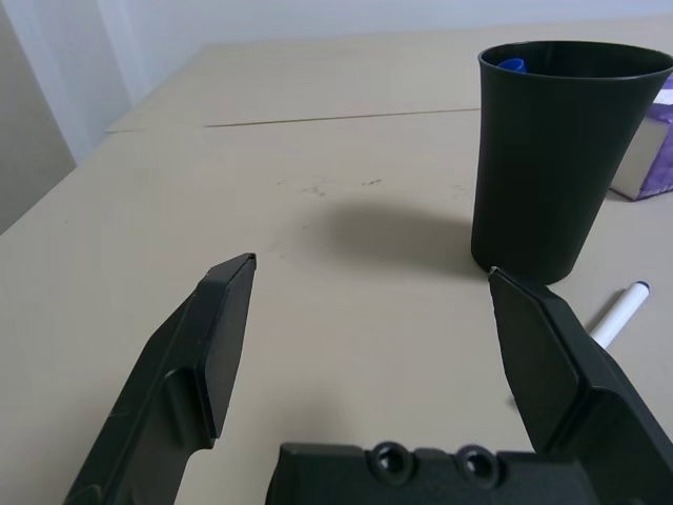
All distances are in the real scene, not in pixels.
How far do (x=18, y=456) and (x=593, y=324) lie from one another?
11.73 inches

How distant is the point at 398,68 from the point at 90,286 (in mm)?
551

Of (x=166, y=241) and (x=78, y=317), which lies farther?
(x=166, y=241)

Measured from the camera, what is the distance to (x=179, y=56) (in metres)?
0.872

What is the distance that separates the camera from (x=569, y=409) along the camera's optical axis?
83 millimetres

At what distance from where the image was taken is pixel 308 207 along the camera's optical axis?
34.9 centimetres

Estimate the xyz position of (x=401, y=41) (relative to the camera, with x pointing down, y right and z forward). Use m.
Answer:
(-0.413, 0.125, 0.798)

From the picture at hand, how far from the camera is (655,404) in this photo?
18.7 cm

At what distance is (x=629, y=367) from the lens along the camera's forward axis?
203 millimetres

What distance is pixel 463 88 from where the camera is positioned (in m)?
0.549

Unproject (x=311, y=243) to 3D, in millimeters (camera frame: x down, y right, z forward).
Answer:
(-9, -18, 310)

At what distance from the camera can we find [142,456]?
0.219ft

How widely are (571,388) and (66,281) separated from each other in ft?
1.071

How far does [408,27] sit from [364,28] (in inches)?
3.56

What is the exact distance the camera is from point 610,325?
8.61 inches

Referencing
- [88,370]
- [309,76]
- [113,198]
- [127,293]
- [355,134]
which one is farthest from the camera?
[309,76]

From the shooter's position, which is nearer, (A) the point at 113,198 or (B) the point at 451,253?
(B) the point at 451,253
